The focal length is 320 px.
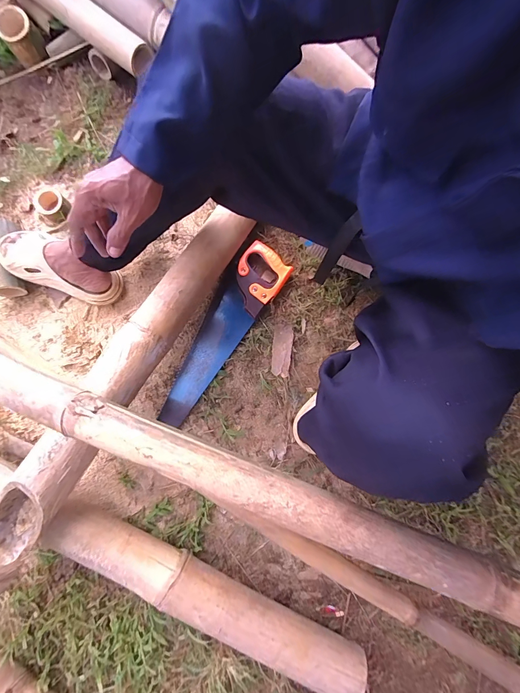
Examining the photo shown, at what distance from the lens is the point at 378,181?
0.37 m

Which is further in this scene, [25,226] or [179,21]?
[25,226]

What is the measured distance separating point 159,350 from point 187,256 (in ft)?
0.63

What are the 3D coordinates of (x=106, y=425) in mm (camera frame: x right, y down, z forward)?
(-194, 100, 401)

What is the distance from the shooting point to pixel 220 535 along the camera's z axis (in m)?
0.64

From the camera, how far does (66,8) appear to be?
0.69 meters

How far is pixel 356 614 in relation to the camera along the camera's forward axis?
2.033 ft

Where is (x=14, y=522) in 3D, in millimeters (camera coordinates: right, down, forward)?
(-408, 292, 527)

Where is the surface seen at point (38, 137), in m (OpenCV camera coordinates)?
(-0.555, -0.523, 0.794)

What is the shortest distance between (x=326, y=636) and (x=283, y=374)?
0.46 m

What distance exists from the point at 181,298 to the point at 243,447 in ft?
1.09

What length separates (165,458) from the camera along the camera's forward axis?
0.40 meters

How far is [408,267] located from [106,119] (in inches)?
34.48

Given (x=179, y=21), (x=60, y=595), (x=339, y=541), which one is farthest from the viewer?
(x=60, y=595)

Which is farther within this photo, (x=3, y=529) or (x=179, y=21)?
(x=3, y=529)

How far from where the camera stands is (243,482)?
1.274 feet

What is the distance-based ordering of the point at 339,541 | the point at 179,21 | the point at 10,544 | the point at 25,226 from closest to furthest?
1. the point at 179,21
2. the point at 339,541
3. the point at 10,544
4. the point at 25,226

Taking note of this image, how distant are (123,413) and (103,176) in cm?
28.6

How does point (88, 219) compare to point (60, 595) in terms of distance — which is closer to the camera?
point (88, 219)

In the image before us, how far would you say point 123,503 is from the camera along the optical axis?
0.63m

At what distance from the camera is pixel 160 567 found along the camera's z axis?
0.54 m

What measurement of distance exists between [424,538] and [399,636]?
40.5cm

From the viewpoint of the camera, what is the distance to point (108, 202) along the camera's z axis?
0.36 m
